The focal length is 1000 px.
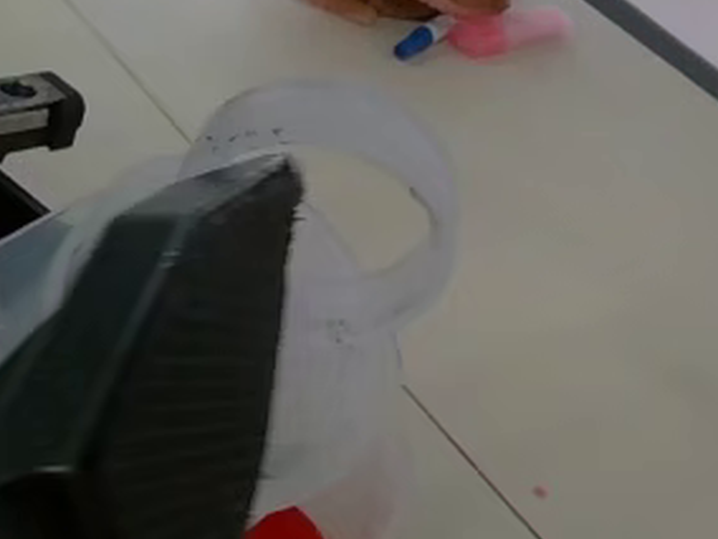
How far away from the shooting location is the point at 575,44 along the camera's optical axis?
2.334 feet

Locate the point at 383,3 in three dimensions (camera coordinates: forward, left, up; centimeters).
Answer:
(62.8, -1.5, 16.9)

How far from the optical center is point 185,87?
504mm

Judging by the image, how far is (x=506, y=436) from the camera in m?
0.395

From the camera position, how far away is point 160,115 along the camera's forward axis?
477mm

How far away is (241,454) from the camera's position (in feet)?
0.282

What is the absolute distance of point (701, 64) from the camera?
77.6 centimetres

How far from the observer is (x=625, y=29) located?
778 millimetres

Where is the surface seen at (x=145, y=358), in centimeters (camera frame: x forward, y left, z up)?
(6.9, 1.4, -0.6)

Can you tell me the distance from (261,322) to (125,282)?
0.021 m

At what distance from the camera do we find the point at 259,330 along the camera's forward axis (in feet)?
0.303

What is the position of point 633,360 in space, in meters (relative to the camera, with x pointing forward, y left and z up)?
(0.447, -0.124, -0.042)

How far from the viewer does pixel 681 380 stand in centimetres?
44.4
